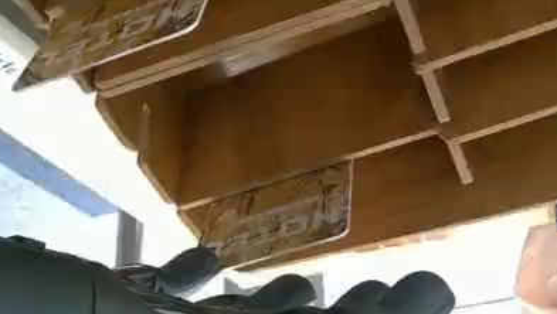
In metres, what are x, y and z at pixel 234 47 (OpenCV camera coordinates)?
(-0.013, -0.033, 0.180)

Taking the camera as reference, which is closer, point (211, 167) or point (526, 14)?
point (526, 14)

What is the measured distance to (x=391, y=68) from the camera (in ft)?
0.683

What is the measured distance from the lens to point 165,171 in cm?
22.1

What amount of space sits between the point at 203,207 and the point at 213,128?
0.030 meters

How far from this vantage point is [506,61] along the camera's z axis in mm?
189

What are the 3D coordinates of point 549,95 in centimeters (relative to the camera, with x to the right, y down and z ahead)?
(7.9, -1.8, 17.7)

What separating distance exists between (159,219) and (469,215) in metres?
0.347

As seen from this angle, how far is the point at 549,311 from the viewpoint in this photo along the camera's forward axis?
29.60 inches

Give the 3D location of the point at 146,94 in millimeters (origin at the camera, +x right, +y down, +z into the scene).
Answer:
(-48, -23, 223)

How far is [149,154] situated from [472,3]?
0.118 meters

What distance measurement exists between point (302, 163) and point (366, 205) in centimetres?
3.1

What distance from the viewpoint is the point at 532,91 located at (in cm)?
18.0

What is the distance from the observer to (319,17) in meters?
0.170

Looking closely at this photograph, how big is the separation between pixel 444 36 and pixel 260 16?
0.053 metres

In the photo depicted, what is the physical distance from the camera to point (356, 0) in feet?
0.540

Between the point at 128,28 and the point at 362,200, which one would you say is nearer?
the point at 128,28

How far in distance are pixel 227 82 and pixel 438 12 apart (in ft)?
0.306

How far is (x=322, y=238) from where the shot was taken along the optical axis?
6.73 inches

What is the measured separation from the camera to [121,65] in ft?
0.630
